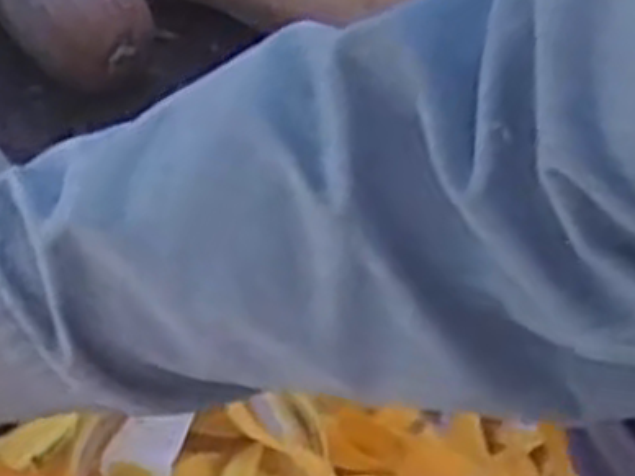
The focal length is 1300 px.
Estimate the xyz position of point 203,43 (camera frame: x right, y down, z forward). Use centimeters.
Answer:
(-10.6, -18.1, 118.9)

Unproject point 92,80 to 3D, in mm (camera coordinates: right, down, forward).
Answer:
(-205, -143, 1160)

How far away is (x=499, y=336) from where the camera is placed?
403mm

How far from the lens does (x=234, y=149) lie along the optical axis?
38.9cm

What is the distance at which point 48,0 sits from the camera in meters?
1.083

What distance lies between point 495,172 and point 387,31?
53 millimetres

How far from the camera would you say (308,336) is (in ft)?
1.335

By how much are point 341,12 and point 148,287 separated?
73.3 cm

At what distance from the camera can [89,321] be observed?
408 mm

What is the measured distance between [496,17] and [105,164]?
0.129m

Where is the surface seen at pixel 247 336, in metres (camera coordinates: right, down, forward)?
(-0.022, 0.031, 0.410)

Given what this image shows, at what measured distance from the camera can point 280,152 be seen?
38.4 centimetres

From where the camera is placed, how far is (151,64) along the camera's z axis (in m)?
1.171

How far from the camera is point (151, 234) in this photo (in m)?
0.394

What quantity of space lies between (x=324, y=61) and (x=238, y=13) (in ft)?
2.586

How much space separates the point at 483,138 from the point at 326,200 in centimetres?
5.0

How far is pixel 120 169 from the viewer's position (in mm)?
401

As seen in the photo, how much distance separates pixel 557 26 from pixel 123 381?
0.184m
